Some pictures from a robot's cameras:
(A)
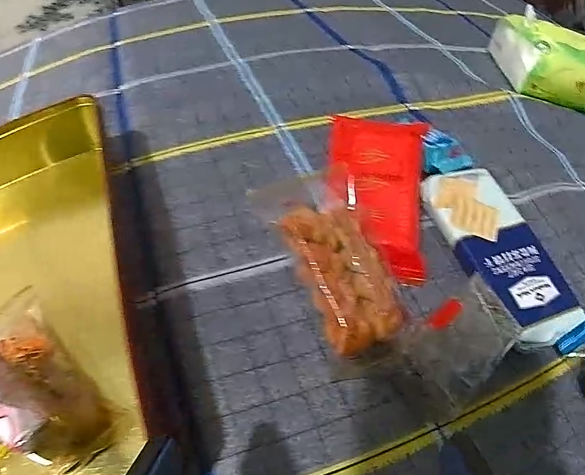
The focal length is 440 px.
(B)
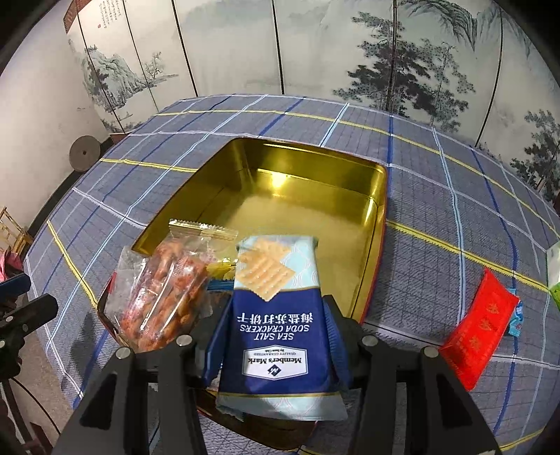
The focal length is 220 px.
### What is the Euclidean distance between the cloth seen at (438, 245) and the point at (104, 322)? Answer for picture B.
Around 31.1 cm

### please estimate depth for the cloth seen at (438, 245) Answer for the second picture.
Around 17.9 cm

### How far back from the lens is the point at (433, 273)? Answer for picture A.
Around 22.4 cm

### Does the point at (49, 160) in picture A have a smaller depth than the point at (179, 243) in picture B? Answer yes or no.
No

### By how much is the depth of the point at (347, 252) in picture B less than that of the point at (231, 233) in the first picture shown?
5.0 cm

